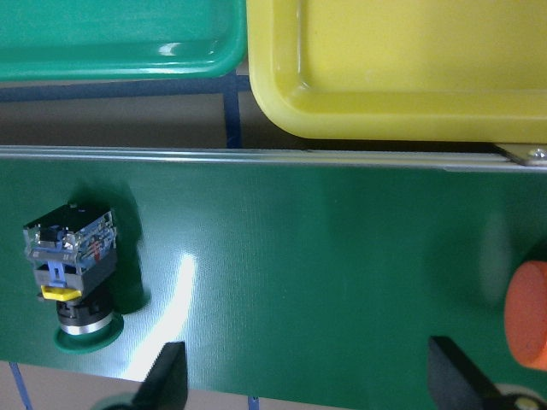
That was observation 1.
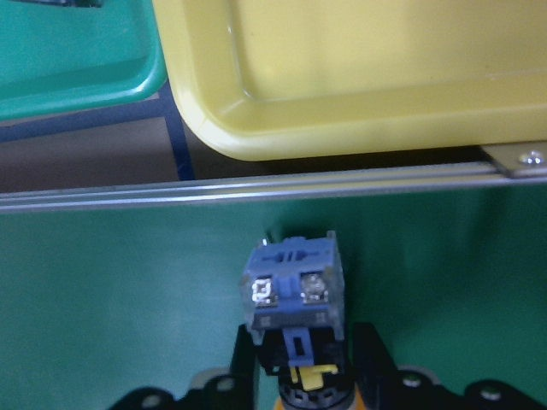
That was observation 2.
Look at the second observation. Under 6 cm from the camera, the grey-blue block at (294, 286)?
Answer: no
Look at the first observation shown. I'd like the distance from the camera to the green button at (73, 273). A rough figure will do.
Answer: 20 cm
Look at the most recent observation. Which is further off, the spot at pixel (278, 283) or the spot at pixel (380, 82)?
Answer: the spot at pixel (380, 82)
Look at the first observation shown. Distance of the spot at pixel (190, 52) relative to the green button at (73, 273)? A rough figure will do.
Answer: 14 cm
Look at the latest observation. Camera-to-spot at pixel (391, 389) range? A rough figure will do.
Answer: 11 cm
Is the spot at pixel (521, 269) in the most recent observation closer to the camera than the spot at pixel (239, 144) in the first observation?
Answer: yes
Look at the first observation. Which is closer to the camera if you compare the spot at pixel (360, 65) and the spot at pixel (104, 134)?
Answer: the spot at pixel (360, 65)
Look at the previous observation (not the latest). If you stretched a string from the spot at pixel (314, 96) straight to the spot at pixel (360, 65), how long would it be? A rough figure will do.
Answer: 3 cm
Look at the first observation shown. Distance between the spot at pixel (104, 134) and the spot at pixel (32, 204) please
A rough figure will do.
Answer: 8 cm
